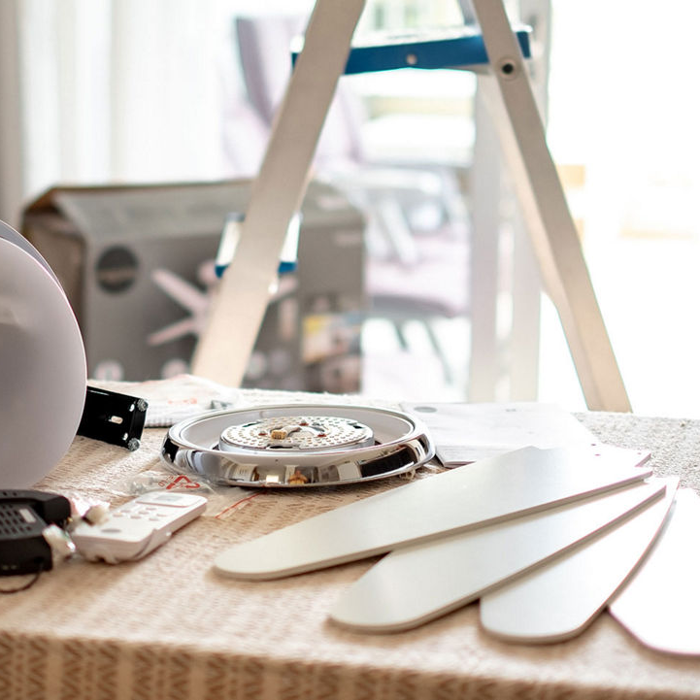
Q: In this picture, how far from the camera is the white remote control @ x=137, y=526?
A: 1.29 m
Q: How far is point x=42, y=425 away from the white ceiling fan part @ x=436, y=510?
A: 0.32 m
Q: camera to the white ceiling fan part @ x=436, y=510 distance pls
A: 1.31 m
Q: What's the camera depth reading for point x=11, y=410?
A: 1.38 m
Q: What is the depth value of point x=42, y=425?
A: 1.40 m
